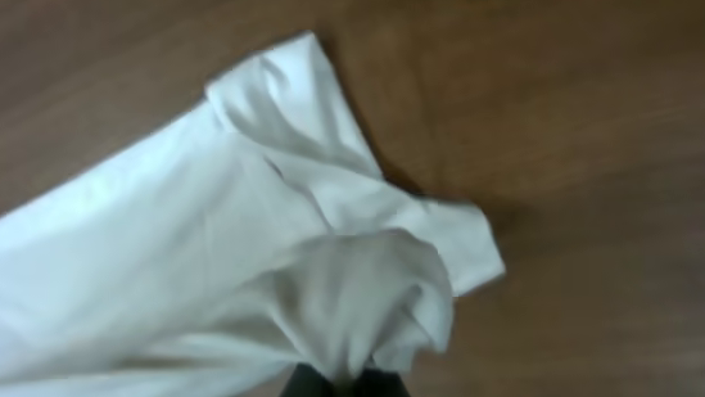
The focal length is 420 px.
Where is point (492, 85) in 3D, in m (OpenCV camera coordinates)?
(0.065, -0.053, 0.194)

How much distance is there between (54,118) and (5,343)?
16.4 cm

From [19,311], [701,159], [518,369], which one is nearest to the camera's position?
[701,159]

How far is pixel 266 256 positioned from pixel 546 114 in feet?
0.522

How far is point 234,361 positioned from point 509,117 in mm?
196

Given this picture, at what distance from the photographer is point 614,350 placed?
0.602 feet

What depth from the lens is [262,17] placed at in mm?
227

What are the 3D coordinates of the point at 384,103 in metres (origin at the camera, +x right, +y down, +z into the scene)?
(0.016, -0.048, 0.209)

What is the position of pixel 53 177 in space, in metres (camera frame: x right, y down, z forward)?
(-0.203, -0.014, 0.280)

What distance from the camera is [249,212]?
0.232 metres

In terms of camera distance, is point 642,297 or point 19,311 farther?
point 19,311

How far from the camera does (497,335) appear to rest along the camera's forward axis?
0.198 m

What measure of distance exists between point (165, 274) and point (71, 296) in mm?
77

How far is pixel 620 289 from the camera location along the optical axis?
0.182m

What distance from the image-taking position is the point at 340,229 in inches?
8.58

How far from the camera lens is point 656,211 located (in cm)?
17.6

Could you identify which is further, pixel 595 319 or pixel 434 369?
pixel 434 369

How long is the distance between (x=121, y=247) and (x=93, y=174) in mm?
51

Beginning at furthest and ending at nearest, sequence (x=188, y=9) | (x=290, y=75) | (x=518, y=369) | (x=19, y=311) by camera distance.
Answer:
(x=19, y=311) > (x=188, y=9) > (x=290, y=75) > (x=518, y=369)

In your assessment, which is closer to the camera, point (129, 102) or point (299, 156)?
point (299, 156)

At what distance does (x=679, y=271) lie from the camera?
175 millimetres

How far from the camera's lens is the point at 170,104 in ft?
0.814

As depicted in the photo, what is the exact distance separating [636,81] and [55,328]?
1.195ft
